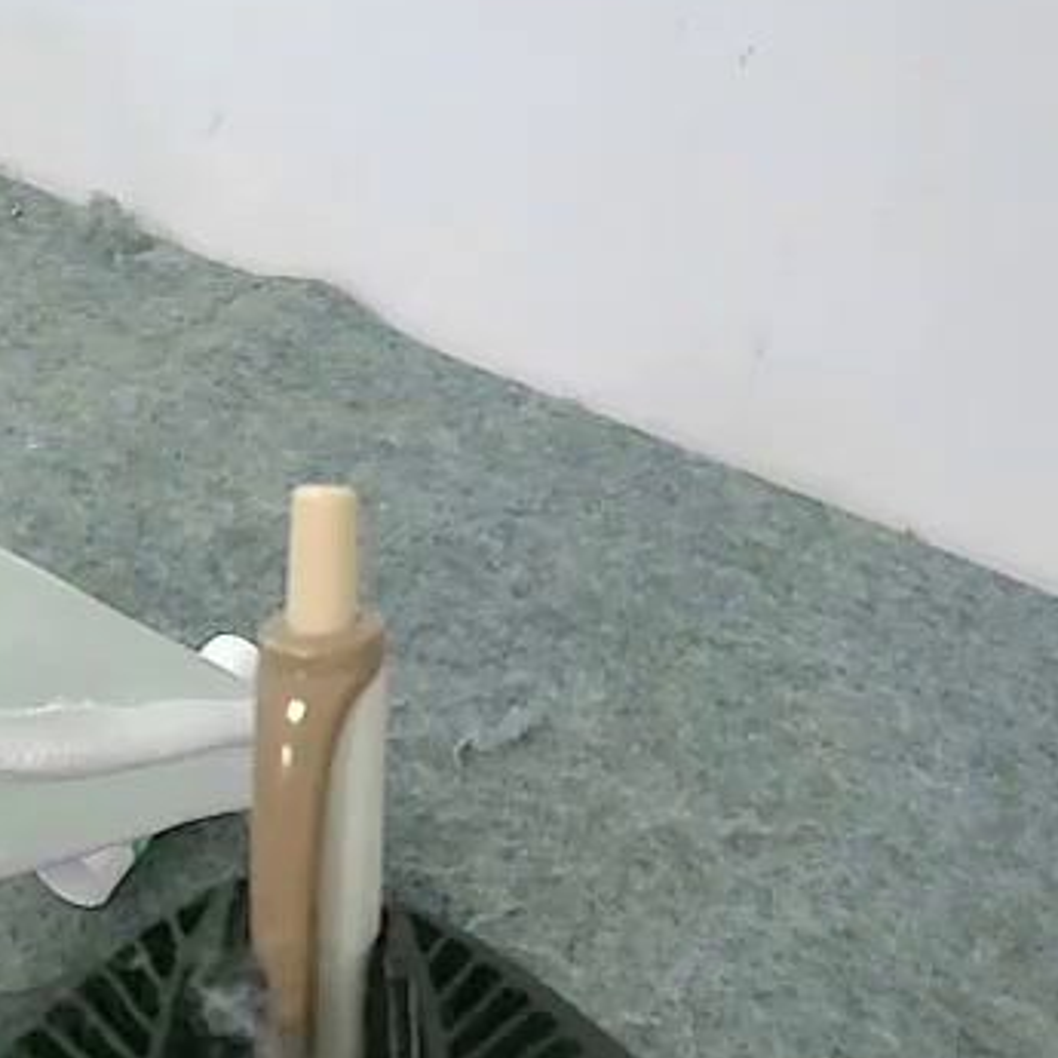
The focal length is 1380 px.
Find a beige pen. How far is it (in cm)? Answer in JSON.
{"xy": [323, 651], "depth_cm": 10.9}
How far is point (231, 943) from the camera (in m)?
0.118
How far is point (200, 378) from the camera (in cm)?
45.8
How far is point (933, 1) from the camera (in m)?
0.350
